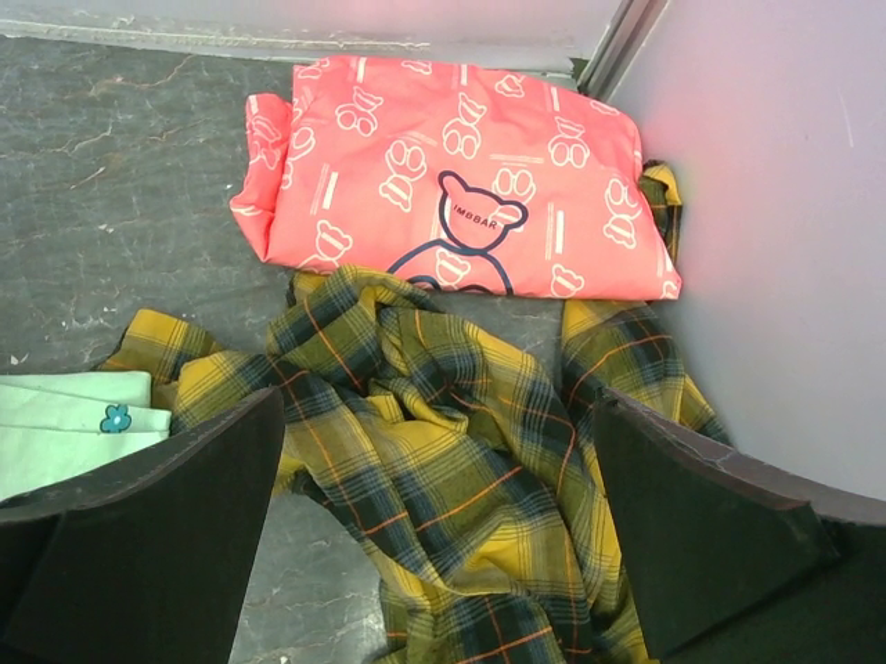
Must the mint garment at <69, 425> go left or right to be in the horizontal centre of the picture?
right
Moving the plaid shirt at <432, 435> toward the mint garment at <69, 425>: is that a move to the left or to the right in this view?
left
